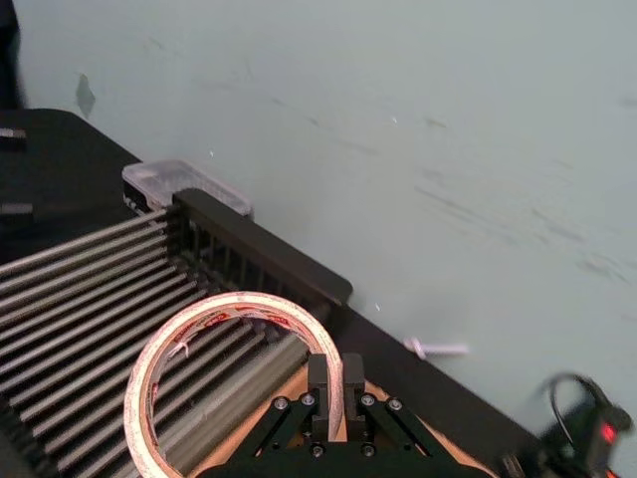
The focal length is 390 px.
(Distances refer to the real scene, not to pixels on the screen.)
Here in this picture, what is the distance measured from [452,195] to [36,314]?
0.371 meters

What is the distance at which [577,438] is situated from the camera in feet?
0.984

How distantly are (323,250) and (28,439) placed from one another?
307 millimetres

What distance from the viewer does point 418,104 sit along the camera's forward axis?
0.330 m

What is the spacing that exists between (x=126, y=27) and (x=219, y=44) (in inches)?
8.05

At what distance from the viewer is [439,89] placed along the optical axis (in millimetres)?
315

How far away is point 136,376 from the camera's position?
0.558ft

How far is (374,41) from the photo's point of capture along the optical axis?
0.336m

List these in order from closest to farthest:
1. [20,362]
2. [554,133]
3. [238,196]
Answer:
[554,133] → [20,362] → [238,196]

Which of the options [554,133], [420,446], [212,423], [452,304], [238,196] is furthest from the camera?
[238,196]

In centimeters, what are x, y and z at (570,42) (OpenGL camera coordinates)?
(16.4, 13.3, -25.4)

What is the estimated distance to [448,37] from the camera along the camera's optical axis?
0.979ft

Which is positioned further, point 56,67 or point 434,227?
point 56,67

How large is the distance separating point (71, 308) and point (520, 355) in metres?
0.407

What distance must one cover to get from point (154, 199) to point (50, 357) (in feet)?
0.694

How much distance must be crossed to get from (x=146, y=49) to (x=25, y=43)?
0.431 m

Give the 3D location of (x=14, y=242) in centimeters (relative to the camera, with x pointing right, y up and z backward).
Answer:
(-33.6, 0.3, -42.5)

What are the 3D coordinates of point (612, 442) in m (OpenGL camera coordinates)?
(0.216, -0.146, -0.288)

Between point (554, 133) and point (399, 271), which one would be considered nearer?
point (554, 133)

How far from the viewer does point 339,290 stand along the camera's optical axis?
1.086ft

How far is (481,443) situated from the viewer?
13.31 inches

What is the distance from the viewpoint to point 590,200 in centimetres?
27.7

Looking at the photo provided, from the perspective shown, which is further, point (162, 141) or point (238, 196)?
point (162, 141)
